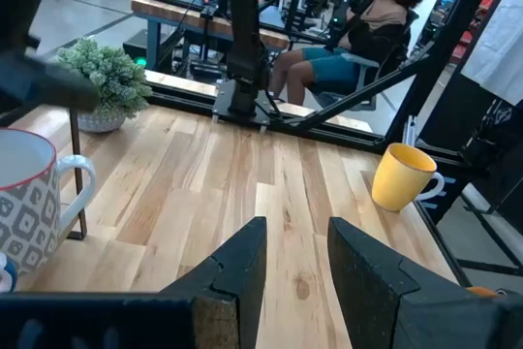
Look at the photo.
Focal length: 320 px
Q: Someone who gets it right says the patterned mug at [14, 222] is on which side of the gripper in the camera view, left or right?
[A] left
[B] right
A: A
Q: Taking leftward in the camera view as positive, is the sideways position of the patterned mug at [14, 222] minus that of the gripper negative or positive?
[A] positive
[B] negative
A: A
